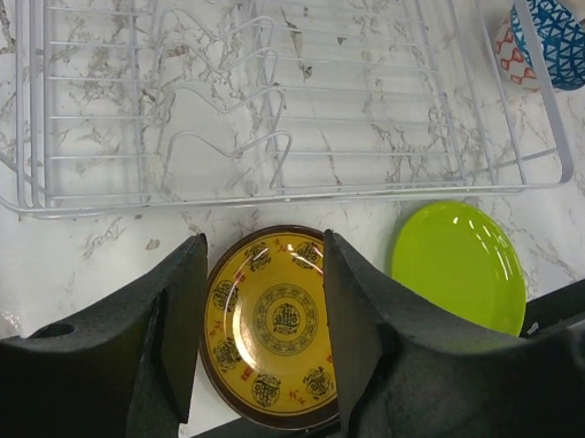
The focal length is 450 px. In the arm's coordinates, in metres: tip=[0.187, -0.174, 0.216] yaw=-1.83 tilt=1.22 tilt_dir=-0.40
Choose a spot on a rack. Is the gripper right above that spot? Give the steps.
Rack: at (327, 72)
Going straight down, the gripper lands at: (170, 295)
Offset right in the picture ≈ 0.135 m
Offset up in the picture ≈ 0.214 m
Picture right, in the arm's axes = (cos(yaw), sin(yaw)) = (cos(-1.83), sin(-1.83)) = (-0.256, -0.967)
Picture up, in the arm's axes = (-sin(yaw), cos(yaw)) = (0.967, -0.256)
Move = offset right · picture right + offset up · picture up = 0.135 · (-0.256, -0.967) + 0.214 · (0.967, -0.256) = (0.172, -0.185) m
New position = tip + move = (0.187, -0.174) + (0.172, -0.185) = (0.359, -0.359) m
Distance to move = √(0.172² + (-0.185)²) = 0.253 m
Lined up (within 0.02 m)? 0.253 ≥ 0.02, so no
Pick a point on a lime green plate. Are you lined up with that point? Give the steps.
Lime green plate: at (454, 257)
Going straight down, the gripper lands at: (170, 295)
Offset right in the picture ≈ 0.262 m
Offset up in the picture ≈ 0.042 m
Picture right, in the arm's axes = (cos(yaw), sin(yaw)) = (cos(-1.83), sin(-1.83)) = (-0.256, -0.967)
Picture up, in the arm's axes = (-sin(yaw), cos(yaw)) = (0.967, -0.256)
Move = offset right · picture right + offset up · picture up = 0.262 · (-0.256, -0.967) + 0.042 · (0.967, -0.256) = (-0.026, -0.264) m
New position = tip + move = (0.187, -0.174) + (-0.026, -0.264) = (0.161, -0.438) m
Distance to move = √((-0.026)² + (-0.264)²) = 0.265 m
Lined up (within 0.02 m)? 0.265 ≥ 0.02, so no
